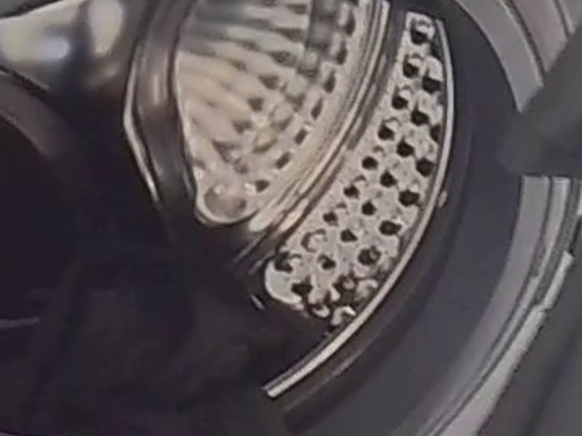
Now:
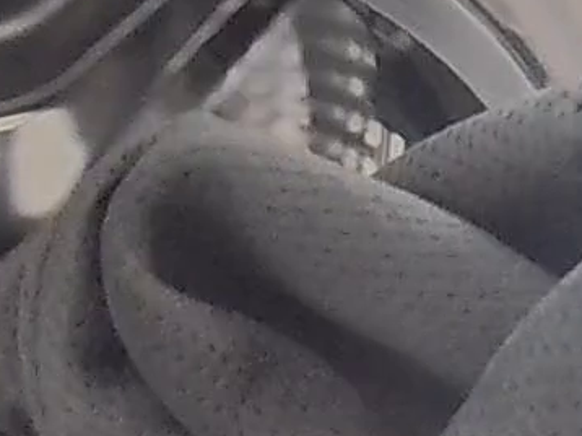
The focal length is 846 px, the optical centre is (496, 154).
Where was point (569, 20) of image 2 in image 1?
out of view
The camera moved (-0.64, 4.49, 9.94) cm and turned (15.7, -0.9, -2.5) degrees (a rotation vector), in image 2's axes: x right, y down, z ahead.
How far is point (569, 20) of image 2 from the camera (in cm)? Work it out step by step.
In image 1: out of view, so can't triangulate
Depth ≈ 23.4 cm
